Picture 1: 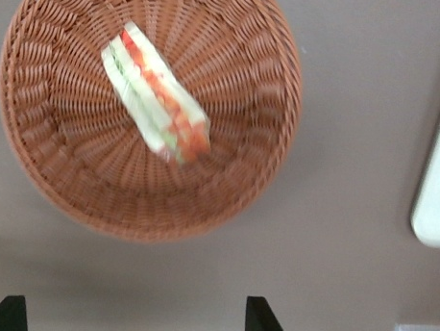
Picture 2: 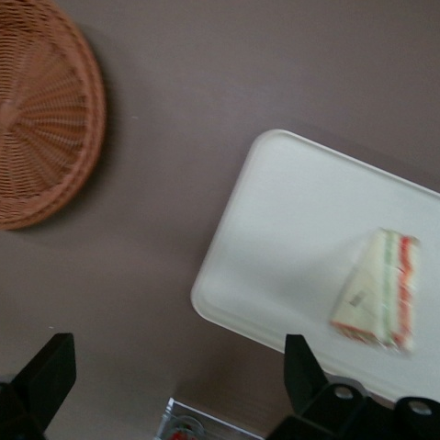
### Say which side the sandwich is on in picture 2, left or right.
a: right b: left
a

